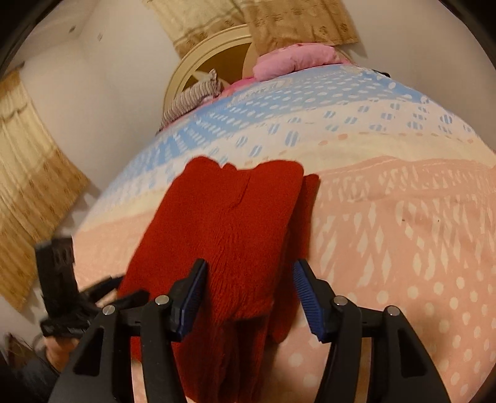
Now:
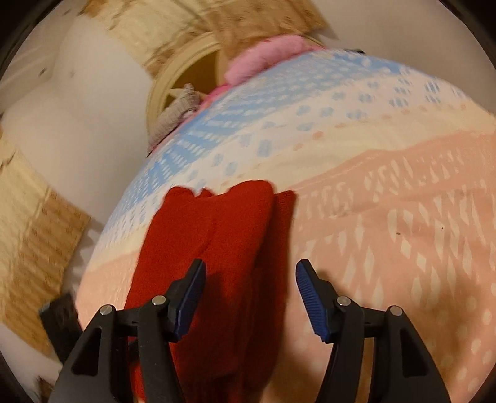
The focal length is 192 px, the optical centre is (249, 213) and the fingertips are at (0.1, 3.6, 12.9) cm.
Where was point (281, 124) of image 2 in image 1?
[307, 121]
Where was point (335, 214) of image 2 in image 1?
[353, 199]
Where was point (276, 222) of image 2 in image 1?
[302, 198]
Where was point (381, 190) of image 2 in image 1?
[392, 186]
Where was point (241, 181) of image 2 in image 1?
[270, 160]
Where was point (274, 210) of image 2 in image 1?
[302, 188]
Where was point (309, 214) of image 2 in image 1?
[330, 196]
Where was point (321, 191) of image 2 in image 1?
[341, 180]
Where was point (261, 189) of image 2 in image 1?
[292, 168]
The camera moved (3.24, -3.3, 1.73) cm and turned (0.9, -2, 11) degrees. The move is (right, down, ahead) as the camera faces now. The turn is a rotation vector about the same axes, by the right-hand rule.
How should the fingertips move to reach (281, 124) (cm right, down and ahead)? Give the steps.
In image 1: (307, 121)
Lens distortion: too large to triangulate
Depth by eye ≈ 30.0 cm
Right of the camera ≈ 5.4 cm
Down from the camera ≈ -15.3 cm
Offset = (right, down, depth) − fingertips = (5.4, -15.3, 30.0) − (0.1, 3.6, 12.9) = (5.3, -18.9, 17.1) cm
Would closing now pinch that exact spot? no
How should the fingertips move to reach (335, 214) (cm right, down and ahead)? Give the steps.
In image 1: (353, 199)
Lens distortion: too large to triangulate
Depth by eye ≈ 15.1 cm
Right of the camera ≈ 7.3 cm
Down from the camera ≈ 0.1 cm
Offset = (right, down, depth) − fingertips = (7.3, 0.1, 15.1) − (0.1, 3.6, 12.9) = (7.2, -3.5, 2.2) cm
Would closing now pinch that exact spot? no
